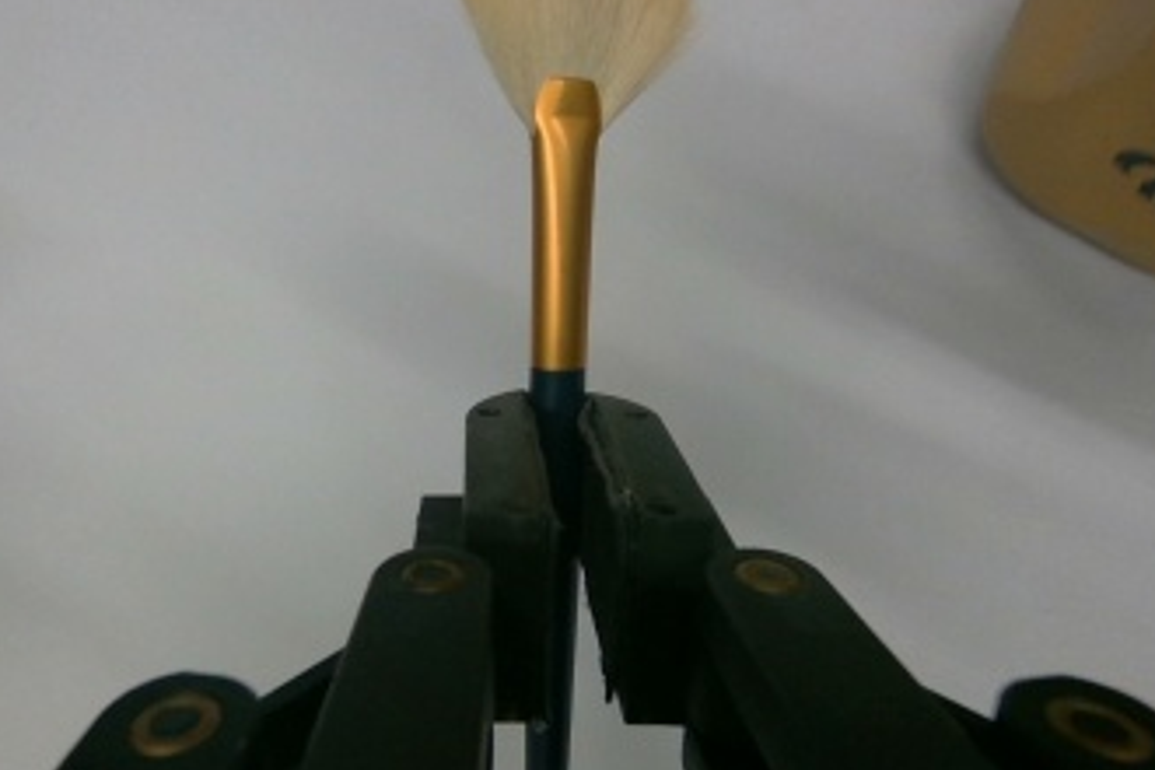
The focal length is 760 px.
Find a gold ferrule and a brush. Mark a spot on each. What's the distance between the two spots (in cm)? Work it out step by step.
Gold ferrule: at (568, 106), depth ≈ 7.8 cm
Brush: at (579, 47), depth ≈ 7.7 cm
Gap across the image ≈ 0.6 cm
Depth gap = 7.8 − 7.7 = 0.1 cm
Total distance = √(gap across the image² + depth gap²) = √(0.6² + 0.1²) = 0.6 cm
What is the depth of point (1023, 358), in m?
0.15
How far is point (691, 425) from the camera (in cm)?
16.2
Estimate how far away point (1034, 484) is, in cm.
15.1
